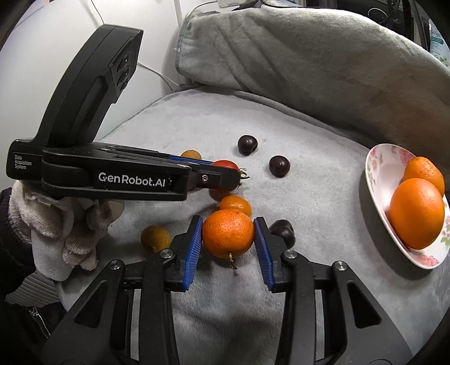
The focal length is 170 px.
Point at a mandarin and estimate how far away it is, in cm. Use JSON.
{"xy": [228, 234], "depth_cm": 10.4}
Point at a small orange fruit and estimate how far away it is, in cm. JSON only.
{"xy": [235, 204], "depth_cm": 14.6}
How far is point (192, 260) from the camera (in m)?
0.080
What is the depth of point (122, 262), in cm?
6.5
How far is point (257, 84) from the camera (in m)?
0.291
